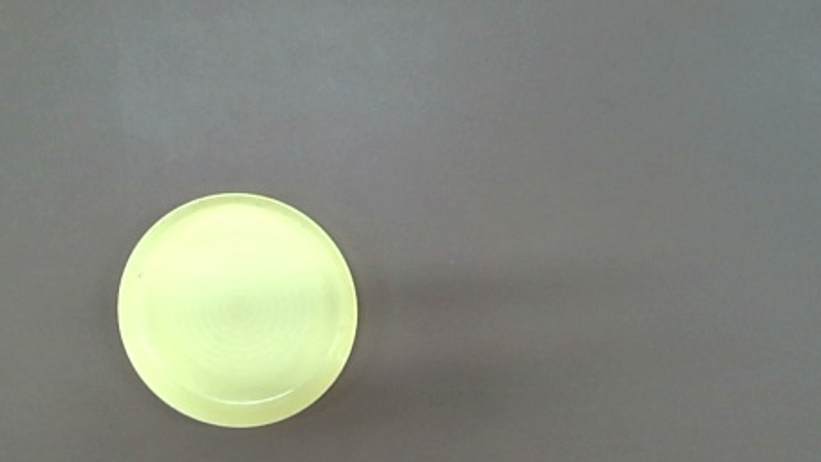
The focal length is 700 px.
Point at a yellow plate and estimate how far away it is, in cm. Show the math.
Location: (239, 309)
Edge pixels: (118, 310), (358, 310)
Apparent size = 358 − 118 = 240 px
Actual size ≈ 18.9 cm
Distance from the camera = focal length × actual size ÷ apparent size = 700 × 18.9 ÷ 240 = 55.1 cm
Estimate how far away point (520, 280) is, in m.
0.556
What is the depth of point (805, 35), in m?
0.525
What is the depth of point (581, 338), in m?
0.564
